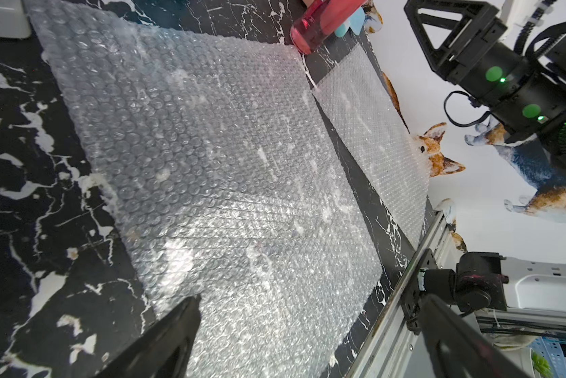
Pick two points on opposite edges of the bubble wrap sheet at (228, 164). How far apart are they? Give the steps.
Physical size ≈ 29.4 cm
Endpoints: (111, 211), (324, 127)
Size in the image = √((324 − 111)² + (211 − 127)²) = 229 px
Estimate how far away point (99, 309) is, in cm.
15.8
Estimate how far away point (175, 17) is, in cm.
25.4
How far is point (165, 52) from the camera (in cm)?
23.7
